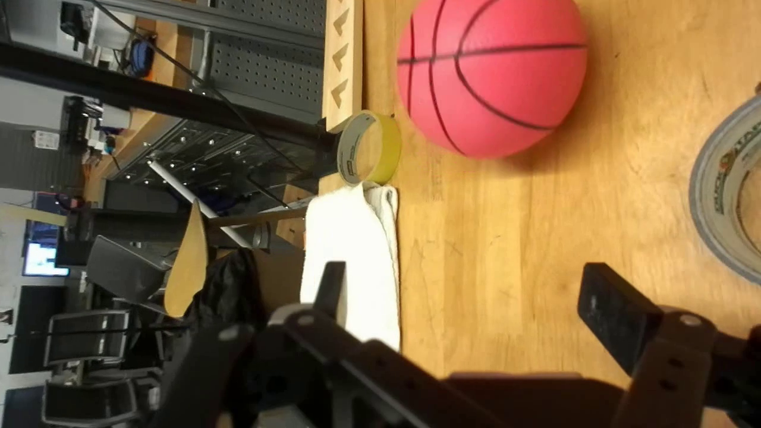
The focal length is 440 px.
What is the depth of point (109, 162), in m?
2.156
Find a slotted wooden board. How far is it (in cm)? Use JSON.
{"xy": [342, 76], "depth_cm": 50.7}
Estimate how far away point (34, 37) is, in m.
2.980
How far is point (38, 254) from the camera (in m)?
2.925
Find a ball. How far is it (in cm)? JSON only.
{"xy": [492, 52], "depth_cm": 24.2}
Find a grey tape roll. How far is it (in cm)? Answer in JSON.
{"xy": [730, 153], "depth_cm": 19.7}
